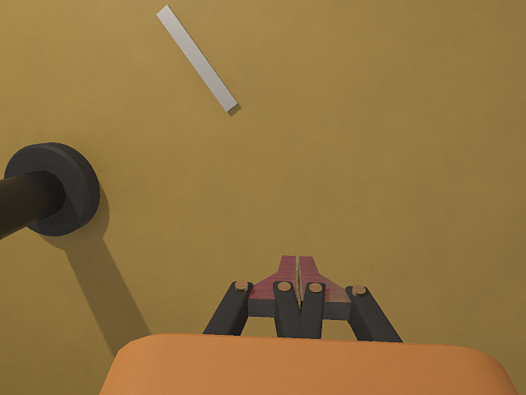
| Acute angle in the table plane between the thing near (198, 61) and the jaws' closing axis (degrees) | 52 |
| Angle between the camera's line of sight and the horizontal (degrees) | 74 |
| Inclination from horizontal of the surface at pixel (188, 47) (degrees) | 0 |
